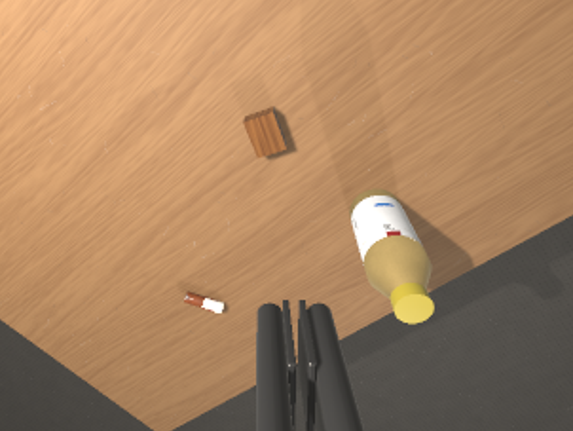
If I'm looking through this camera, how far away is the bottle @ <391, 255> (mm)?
It's roughly 353 millimeters from the lens.
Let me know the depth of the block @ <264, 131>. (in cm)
Roughly 38.9 centimeters.
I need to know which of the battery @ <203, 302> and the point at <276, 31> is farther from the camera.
It would be the battery @ <203, 302>.
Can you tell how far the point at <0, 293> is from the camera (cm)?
Its depth is about 52.5 centimeters.
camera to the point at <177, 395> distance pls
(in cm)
The camera is 62.6 centimeters from the point at <177, 395>.
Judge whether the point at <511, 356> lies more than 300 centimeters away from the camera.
no
